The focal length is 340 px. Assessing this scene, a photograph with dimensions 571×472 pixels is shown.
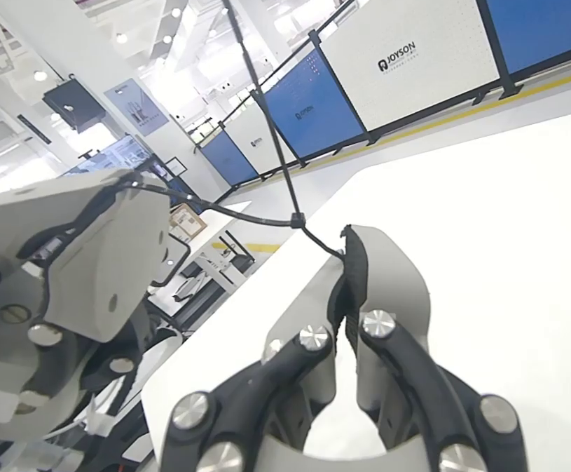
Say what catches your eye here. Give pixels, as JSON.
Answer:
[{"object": "zip tie", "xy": [263, 104]}]

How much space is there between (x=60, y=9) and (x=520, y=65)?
5080 mm

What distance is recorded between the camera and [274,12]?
18.372 feet

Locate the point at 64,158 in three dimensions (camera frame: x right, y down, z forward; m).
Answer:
(-2.988, -1.071, 5.268)

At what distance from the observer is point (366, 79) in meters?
2.673

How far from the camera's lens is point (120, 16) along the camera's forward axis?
5672 mm

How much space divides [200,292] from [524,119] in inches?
94.57

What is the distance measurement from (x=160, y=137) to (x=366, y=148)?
10.674 feet

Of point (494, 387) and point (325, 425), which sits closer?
point (494, 387)

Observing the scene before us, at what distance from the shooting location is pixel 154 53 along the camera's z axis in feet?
19.475

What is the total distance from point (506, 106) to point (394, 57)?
0.972 m

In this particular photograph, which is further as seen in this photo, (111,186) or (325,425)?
(325,425)

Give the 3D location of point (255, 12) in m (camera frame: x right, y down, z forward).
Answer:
(-0.385, -3.657, 5.589)

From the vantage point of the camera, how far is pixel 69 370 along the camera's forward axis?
0.421ft

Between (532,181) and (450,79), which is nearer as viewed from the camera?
(532,181)

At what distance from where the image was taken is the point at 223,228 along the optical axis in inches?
61.79

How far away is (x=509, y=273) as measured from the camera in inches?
8.91

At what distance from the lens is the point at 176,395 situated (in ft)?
1.416
